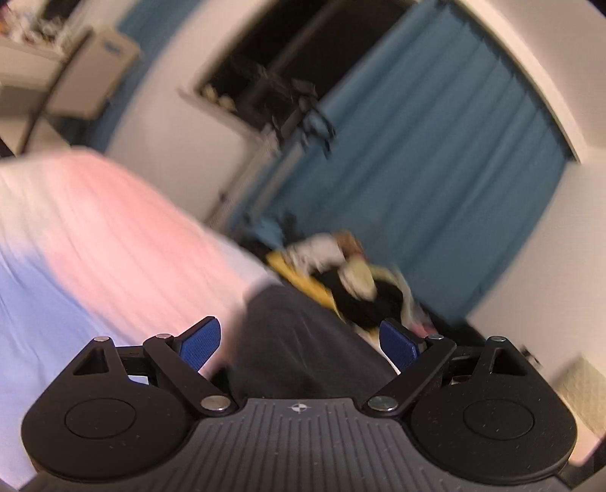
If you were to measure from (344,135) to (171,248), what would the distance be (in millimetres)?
1273

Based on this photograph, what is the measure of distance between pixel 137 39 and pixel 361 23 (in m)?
1.365

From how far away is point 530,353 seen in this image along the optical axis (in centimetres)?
122.6

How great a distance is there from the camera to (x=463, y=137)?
1.433 metres

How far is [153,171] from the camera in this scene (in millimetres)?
1460

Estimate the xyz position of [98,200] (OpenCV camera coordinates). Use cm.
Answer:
(-30.3, -8.2, 34.6)

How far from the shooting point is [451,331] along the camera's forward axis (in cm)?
179.5

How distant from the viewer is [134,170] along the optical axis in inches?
56.89

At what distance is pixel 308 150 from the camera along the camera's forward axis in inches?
56.82

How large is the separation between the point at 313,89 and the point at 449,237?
1.235 metres

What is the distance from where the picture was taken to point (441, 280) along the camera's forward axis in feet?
5.811

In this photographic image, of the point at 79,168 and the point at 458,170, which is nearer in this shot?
the point at 79,168

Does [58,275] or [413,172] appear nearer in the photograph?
[58,275]

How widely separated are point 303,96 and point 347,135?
442 millimetres

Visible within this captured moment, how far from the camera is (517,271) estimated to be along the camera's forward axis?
165.7 cm

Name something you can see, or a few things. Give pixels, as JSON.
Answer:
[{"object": "garment", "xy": [303, 341]}]

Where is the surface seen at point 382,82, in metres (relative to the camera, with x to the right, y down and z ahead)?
(0.462, -0.953, 1.318)

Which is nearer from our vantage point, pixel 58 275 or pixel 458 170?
pixel 58 275
